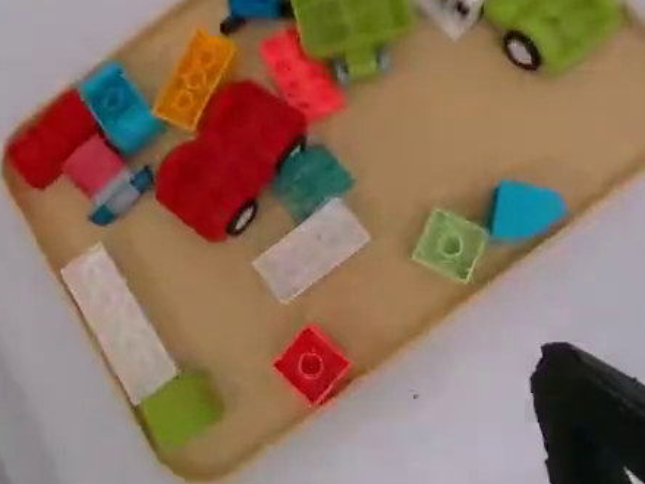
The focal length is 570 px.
1. Splitting the picture with one vertical line so the orange block at pixel (182, 99) and the blue block at pixel (525, 209) land on different sides, which side gets the orange block at pixel (182, 99): right or left?
left
2. A lid slides in horizontally and hides the red car at pixel (211, 178) only after hiding the blue block at pixel (525, 209). From which side of the image does it enter: right or left?
right
3. Gust hitting the red car at pixel (211, 178) on its outward-facing side: would it move left or right in the photo?
right
4. Which sideways error, right or left from the camera's view, does the orange block at pixel (182, 99) have when the gripper is the reference?
left
